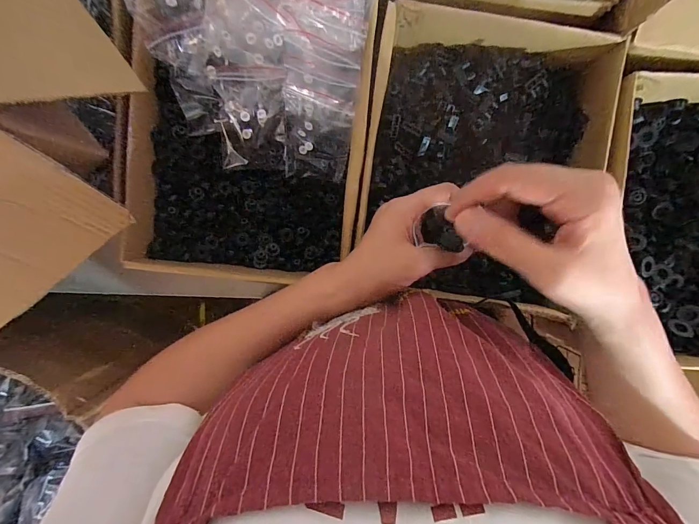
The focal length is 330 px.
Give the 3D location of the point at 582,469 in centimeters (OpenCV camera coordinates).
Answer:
(11.1, 9.9, 15.8)

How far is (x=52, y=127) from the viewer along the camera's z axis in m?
0.298

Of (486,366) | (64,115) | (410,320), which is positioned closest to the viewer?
(486,366)

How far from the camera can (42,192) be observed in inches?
10.94

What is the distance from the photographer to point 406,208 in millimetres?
272

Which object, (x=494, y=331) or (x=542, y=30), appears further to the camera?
(x=542, y=30)

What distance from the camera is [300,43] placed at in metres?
0.325

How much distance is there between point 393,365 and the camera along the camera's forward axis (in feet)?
0.647

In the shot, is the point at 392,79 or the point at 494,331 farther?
the point at 392,79

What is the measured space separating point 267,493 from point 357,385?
66 millimetres

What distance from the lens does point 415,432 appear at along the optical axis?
0.171 m

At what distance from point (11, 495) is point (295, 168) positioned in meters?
0.510

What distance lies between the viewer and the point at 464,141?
0.417 meters

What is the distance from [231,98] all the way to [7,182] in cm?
21.2

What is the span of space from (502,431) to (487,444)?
0.034 ft

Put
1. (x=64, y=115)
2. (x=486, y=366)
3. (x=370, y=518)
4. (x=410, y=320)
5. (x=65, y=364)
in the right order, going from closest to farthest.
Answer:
1. (x=370, y=518)
2. (x=486, y=366)
3. (x=410, y=320)
4. (x=64, y=115)
5. (x=65, y=364)

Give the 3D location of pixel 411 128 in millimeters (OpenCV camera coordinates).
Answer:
(76, -164, 409)

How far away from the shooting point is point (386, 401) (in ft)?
0.589

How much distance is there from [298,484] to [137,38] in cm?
42.9

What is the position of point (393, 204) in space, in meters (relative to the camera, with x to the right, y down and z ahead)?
(0.036, -0.048, 0.276)

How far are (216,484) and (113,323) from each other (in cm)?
43.3

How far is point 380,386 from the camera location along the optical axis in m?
0.186

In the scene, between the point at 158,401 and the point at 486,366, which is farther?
the point at 158,401
